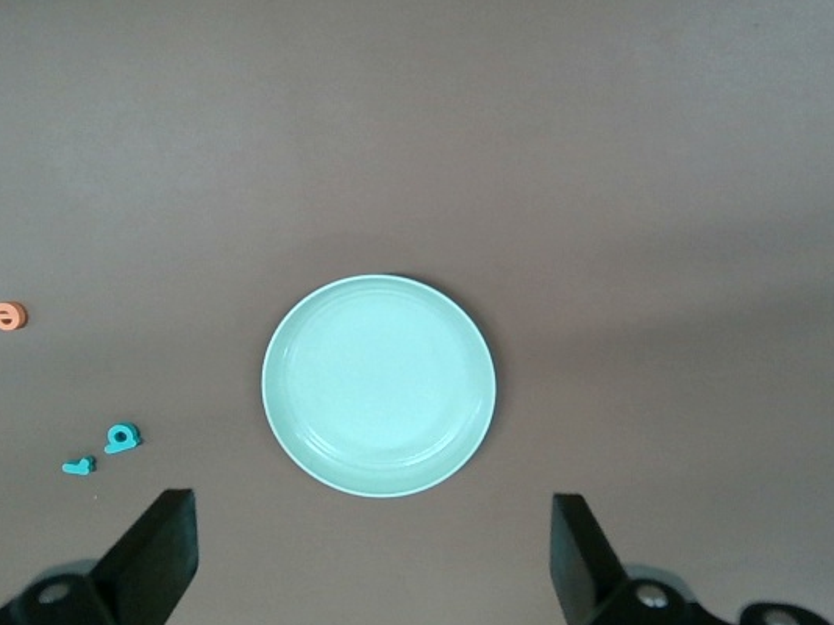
the blue plate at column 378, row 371 forward offset from fingertips along the gripper's pointing direction (centimetres): 36.3
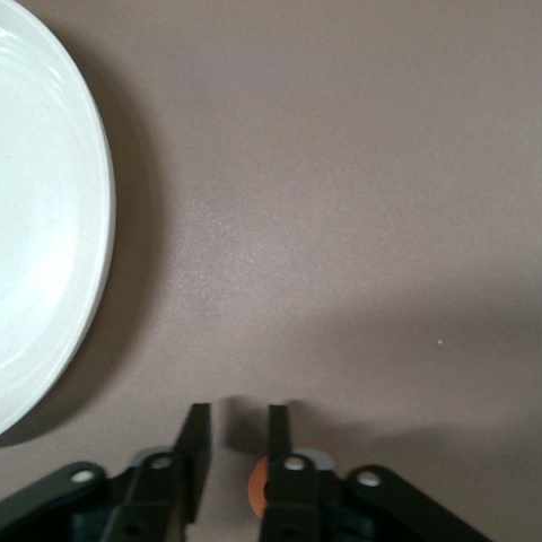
the cream-white plate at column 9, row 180 forward offset from fingertips along the gripper's pointing direction (centimetres): 4.1
